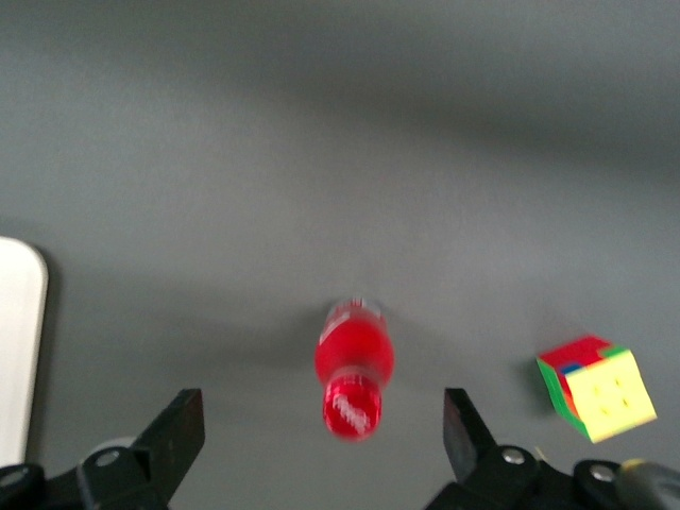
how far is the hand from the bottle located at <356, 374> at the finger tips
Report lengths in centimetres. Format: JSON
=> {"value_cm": 6.1}
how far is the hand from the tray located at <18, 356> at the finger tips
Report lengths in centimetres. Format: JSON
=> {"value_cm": 36.9}
